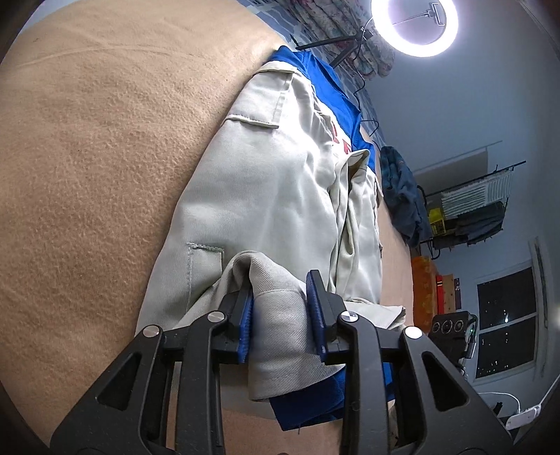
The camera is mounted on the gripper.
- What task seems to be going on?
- Folding or handling a garment
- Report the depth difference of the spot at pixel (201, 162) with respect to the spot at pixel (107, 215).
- 3.6 centimeters
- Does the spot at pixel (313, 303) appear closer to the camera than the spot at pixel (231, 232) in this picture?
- yep
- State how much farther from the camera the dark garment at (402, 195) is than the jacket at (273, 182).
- 33.4 centimeters
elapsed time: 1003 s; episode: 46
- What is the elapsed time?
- 1003 s
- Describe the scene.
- A white garment with blue fabric showing at its edges lies on a brown surface, with black gripper fingers reaching over its near end. A lit ring light stands beyond it. Off to the right, dark clothes hang near a grey wall.
